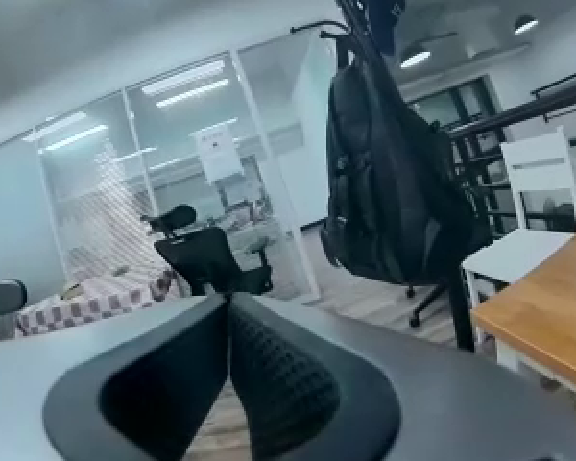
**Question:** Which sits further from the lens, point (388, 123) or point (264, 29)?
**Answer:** point (264, 29)

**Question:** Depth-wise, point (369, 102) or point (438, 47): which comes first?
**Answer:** point (369, 102)

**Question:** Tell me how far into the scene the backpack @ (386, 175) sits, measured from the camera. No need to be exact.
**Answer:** 2 ft

